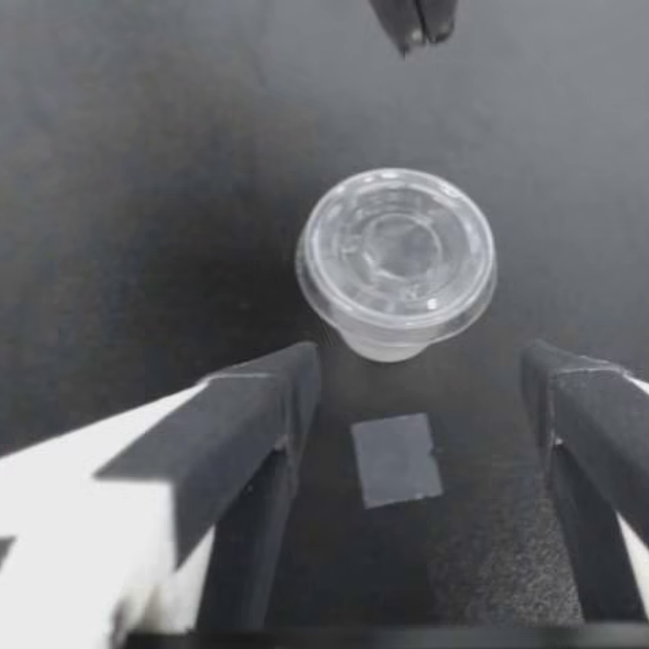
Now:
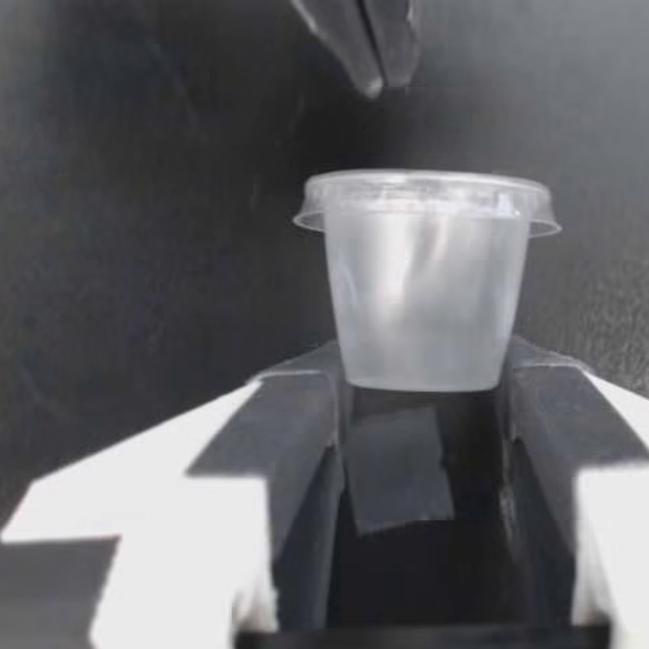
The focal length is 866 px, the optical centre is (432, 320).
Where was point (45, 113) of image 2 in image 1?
[130, 200]
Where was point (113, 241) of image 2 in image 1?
[179, 290]
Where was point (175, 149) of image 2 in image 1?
[227, 226]
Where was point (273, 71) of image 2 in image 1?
[301, 173]
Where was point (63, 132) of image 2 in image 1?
[143, 213]
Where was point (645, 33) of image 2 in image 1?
[578, 150]
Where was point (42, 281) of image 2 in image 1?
[125, 318]
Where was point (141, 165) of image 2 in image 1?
[202, 237]
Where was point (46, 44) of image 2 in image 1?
[133, 152]
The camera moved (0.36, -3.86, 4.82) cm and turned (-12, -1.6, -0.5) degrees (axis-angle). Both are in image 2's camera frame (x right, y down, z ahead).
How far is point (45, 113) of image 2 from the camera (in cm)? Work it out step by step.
In image 1: (130, 200)
Lens distortion: small
With the camera's turn undone = (130, 200) rotated by (12, 1.6, 0.5) degrees = (144, 6)
Shift in y = 6 - 113 = -107 px
Pixels from centre = 6 - 320 = -314 px
Depth = (focal length * move down - pixels from centre * move ahead) / shift = (866 * (-3.86) - (-314) * 4.82) / (-107) = (-3342.76 - (-1513.48)) / (-107) = -1829.28 / (-107) = 17.1 cm
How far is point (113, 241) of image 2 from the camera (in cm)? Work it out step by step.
In image 1: (179, 290)
Lens distortion: small
With the camera's turn undone = (179, 290) rotated by (12, 1.6, 0.5) degrees = (199, 103)
Shift in y = 103 - 241 = -138 px
Pixels from centre = 103 - 320 = -217 px
Depth = (focal length * move down - pixels from centre * move ahead) / shift = (866 * (-3.86) - (-217) * 4.82) / (-138) = (-3342.76 - (-1045.94)) / (-138) = -2296.82 / (-138) = 16.6 cm
